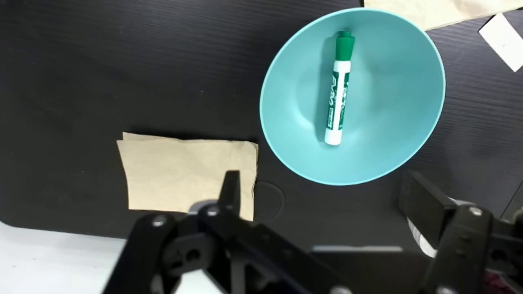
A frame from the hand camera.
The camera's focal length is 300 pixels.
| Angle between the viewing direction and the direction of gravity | 25 degrees |
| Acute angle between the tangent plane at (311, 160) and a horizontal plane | 73 degrees |
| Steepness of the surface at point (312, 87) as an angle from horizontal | 1 degree |
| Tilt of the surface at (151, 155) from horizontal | 4 degrees |
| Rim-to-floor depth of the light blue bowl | 6.0 cm |
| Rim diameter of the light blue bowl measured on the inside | 16.2 cm |
